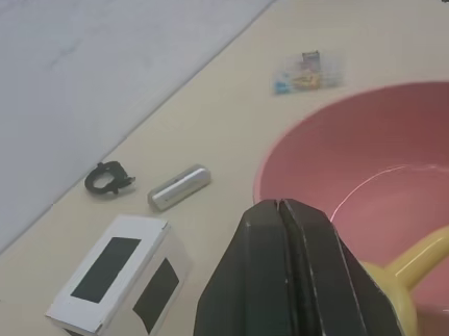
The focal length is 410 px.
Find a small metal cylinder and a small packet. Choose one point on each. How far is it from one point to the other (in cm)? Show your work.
Small metal cylinder: at (178, 188), depth ≈ 44.8 cm
Small packet: at (310, 69), depth ≈ 59.5 cm
Offset across the image ≈ 24.0 cm
Depth offset = 59.5 − 44.8 = 14.7 cm
Straight-line distance = √(offset across the image² + depth offset²) = √(24.0² + 14.7²) = 28.1 cm
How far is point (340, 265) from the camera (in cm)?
6.8
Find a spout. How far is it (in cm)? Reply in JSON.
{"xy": [429, 250], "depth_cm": 14.0}
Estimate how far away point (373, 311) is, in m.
0.062
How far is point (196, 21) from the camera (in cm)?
70.8
